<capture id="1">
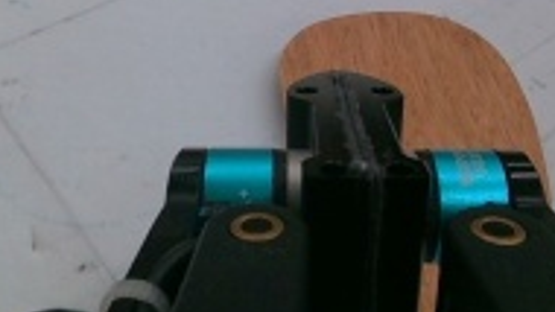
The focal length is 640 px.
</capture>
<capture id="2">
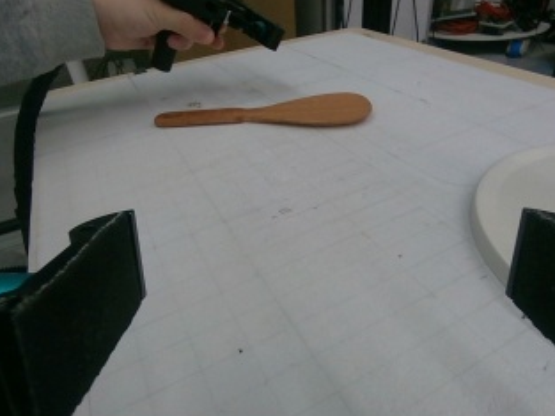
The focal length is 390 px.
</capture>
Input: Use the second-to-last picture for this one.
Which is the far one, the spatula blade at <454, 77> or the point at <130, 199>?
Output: The spatula blade at <454, 77>.
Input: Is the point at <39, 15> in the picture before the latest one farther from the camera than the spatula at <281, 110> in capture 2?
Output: No.
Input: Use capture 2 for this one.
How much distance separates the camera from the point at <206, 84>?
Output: Around 50.7 cm.
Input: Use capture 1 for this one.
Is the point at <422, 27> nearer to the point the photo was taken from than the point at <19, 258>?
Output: No.
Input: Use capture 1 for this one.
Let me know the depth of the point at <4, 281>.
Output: Around 15.3 cm.
